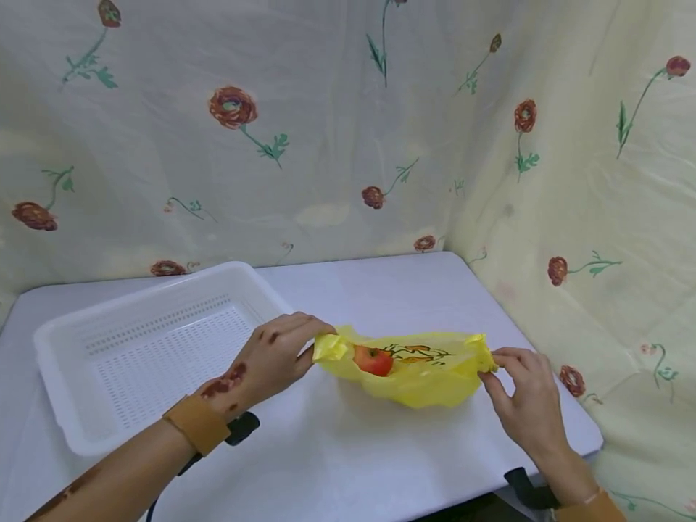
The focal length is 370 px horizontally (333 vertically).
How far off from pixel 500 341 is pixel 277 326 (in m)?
0.594

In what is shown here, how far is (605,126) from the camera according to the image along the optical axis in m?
0.570

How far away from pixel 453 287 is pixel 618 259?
39.2 cm

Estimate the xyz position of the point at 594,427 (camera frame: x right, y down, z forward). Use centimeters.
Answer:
(44.9, 33.8, 65.2)

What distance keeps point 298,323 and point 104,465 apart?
0.207m

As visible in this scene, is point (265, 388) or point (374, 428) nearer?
point (265, 388)

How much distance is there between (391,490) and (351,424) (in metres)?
0.118

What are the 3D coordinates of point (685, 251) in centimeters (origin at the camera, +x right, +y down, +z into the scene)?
(47.8, -1.4, 50.2)

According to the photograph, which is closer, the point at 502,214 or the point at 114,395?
the point at 114,395

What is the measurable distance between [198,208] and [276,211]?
14.9 centimetres

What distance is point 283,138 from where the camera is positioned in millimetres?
665

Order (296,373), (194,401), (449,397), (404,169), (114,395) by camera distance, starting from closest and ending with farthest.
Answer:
(194,401) < (296,373) < (449,397) < (114,395) < (404,169)

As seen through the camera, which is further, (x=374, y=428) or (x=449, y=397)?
(x=374, y=428)

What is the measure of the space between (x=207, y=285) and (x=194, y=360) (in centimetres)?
15.7

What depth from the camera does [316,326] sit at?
0.413 metres

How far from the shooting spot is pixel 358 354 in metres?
0.649

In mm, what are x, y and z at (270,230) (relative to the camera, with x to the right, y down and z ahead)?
(-169, -75, 821)

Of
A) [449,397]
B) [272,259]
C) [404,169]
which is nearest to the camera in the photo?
[449,397]

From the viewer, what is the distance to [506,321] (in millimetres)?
861

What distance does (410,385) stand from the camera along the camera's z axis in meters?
0.522

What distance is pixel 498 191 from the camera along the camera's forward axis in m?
0.850

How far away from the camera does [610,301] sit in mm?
618

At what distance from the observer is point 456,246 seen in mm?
1027
